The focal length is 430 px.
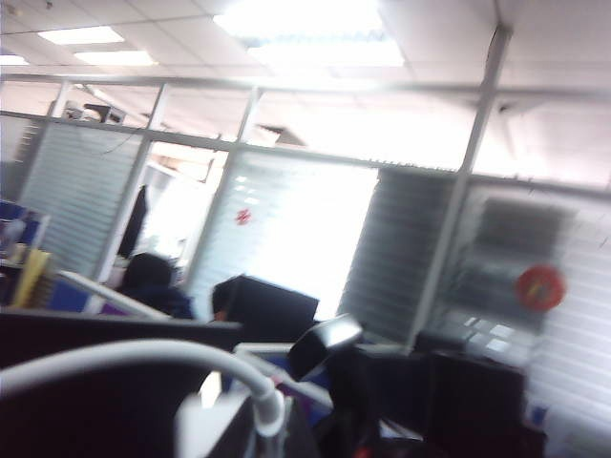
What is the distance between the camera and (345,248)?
2.127m

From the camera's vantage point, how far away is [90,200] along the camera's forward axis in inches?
128.39

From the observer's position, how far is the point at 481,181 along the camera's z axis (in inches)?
73.46

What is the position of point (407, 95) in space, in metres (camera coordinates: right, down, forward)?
(0.474, -0.682, 2.203)

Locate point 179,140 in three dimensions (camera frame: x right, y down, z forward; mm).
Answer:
(-912, -607, 2940)

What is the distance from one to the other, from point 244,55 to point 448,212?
1.843 metres

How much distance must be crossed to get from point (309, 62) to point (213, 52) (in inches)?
29.45

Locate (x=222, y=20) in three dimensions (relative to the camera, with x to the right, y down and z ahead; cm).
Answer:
(-54.0, -124.9, 259.2)

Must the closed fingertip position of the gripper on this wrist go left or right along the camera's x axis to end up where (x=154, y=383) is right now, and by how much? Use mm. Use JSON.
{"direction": "left", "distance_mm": 181}

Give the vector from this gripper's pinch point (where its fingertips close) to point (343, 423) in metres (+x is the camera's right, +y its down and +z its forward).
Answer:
(0.028, 0.083, 0.178)

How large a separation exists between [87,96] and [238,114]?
4.806ft

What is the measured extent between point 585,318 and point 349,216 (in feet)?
3.492

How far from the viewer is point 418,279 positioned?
191.9 cm

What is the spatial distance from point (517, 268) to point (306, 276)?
97.2 centimetres

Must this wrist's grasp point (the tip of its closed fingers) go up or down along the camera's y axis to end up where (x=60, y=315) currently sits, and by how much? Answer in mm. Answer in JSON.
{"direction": "down", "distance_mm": 42}

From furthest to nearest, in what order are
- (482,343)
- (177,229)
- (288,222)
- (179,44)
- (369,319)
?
(177,229)
(179,44)
(288,222)
(369,319)
(482,343)

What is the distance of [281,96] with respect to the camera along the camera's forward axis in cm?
320.4

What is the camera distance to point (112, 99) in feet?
13.304

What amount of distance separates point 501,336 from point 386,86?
132.4 cm

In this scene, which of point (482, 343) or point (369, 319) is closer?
point (482, 343)

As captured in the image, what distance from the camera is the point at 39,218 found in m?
3.471

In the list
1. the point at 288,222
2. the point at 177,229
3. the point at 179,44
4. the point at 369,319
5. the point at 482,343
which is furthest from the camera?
the point at 177,229

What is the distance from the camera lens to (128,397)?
49.2 cm

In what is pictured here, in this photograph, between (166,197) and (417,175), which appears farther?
(166,197)

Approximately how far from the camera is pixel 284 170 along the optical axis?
2414 millimetres

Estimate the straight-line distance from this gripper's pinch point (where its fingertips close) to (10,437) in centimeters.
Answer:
42.2

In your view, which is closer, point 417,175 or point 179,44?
point 417,175
